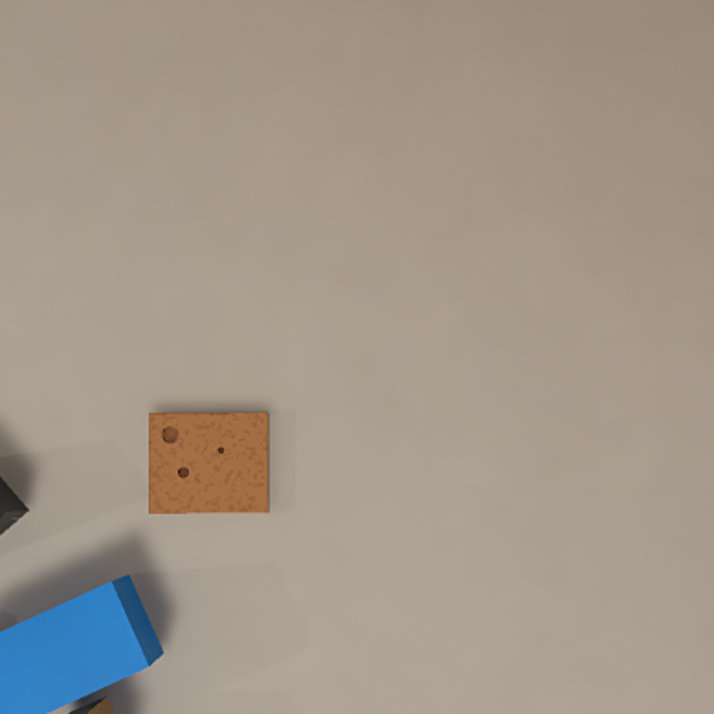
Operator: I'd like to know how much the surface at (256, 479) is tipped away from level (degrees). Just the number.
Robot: 0
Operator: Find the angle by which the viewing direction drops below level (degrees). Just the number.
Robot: 83
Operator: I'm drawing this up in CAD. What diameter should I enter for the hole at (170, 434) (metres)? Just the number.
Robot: 0.010
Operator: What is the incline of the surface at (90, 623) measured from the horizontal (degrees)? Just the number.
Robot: 0
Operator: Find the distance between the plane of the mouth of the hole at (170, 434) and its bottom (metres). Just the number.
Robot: 0.006
